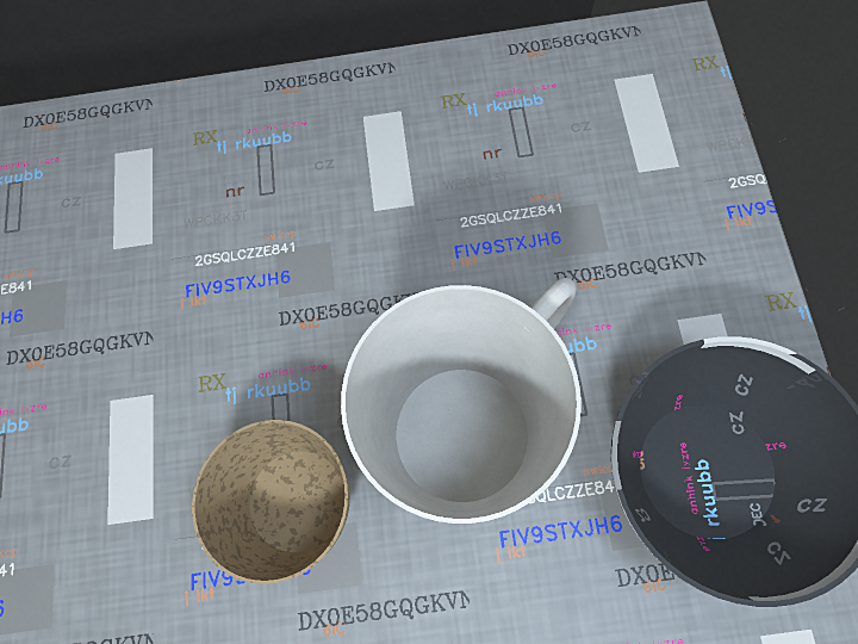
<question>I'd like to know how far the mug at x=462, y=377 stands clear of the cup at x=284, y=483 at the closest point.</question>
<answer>2.0 cm.</answer>
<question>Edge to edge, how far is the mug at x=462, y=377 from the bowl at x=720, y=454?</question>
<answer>3.1 cm.</answer>
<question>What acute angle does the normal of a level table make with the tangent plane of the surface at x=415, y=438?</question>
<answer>90°.</answer>
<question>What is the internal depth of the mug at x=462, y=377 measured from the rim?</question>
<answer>12.7 cm.</answer>
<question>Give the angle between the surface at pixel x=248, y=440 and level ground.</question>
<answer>81°.</answer>
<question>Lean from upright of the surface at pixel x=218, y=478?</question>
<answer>9°.</answer>
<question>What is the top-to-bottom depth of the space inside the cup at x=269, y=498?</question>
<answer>5.5 cm.</answer>
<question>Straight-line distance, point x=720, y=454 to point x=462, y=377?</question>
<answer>15.7 cm.</answer>
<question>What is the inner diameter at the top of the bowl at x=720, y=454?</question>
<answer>12.7 cm.</answer>
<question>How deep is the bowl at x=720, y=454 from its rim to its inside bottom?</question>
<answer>5.3 cm.</answer>
